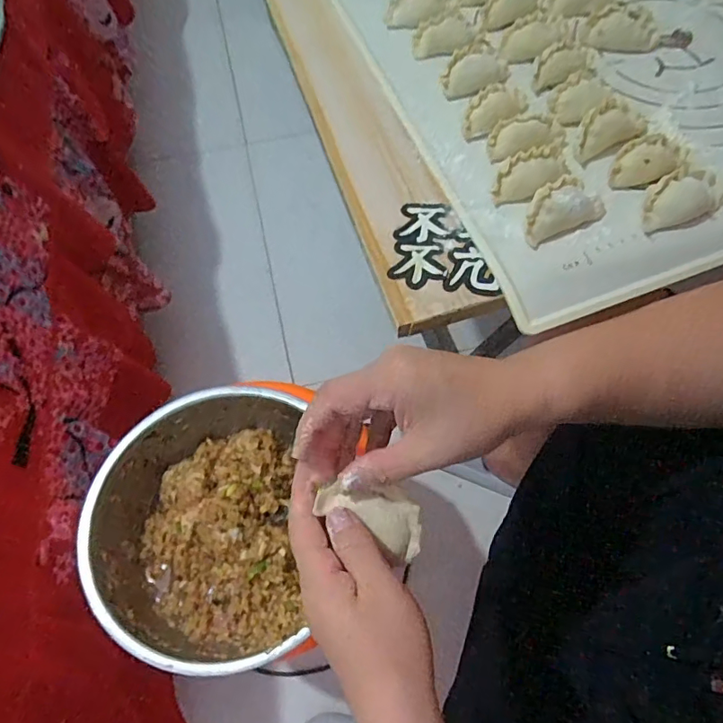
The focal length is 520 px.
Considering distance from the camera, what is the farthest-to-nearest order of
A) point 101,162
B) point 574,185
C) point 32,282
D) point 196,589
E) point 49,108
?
point 101,162 → point 49,108 → point 32,282 → point 196,589 → point 574,185

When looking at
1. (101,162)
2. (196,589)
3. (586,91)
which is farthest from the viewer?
(101,162)

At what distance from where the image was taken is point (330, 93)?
1.398 ft

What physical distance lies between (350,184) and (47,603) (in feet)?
1.482

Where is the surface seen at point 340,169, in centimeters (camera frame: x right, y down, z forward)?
(-1.4, -13.7, 38.7)

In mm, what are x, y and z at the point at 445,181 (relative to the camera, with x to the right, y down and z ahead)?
(61, -126, 378)

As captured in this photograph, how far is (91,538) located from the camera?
425 mm

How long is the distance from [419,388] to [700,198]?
248 mm

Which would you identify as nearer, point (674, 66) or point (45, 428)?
point (674, 66)

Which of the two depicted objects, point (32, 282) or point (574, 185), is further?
point (32, 282)

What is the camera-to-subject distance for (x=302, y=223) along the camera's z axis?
0.934 meters

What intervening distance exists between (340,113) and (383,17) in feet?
0.389

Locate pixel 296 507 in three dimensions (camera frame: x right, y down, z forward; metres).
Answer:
(-0.036, 0.084, 0.291)

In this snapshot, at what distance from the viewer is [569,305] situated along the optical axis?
0.335 meters

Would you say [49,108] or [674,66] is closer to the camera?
[674,66]

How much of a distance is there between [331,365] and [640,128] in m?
0.598

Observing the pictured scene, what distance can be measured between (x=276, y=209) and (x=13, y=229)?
1.762ft

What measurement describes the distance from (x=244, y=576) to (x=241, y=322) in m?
0.626

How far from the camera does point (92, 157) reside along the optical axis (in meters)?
0.840

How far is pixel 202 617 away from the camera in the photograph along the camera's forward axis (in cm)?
43.3

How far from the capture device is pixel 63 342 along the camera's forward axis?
60.7 cm

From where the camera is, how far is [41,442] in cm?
53.3

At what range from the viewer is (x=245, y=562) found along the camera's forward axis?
1.464 ft
